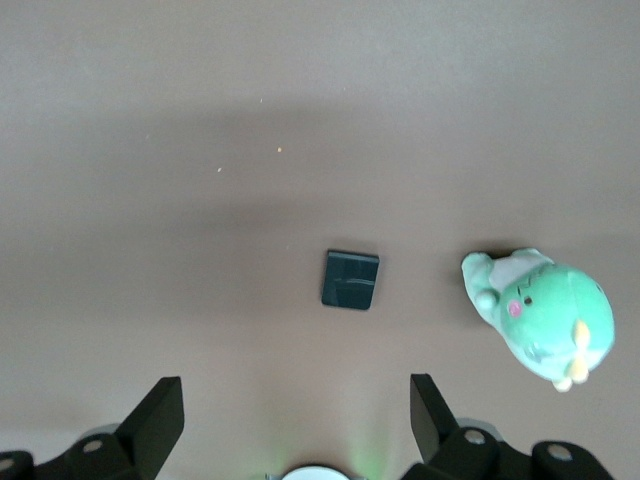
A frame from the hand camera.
Of the green plush toy at pixel (545, 315) and the black phone at pixel (351, 280), which is a longer way from the camera? Answer: The black phone lies farther out.
Say the depth of the spot at (233, 437). Answer: It's 26.9 inches away.
Q: distance between the green plush toy at pixel (545, 315) and the spot at (392, 166)? Answer: That's roughly 9.5 inches.
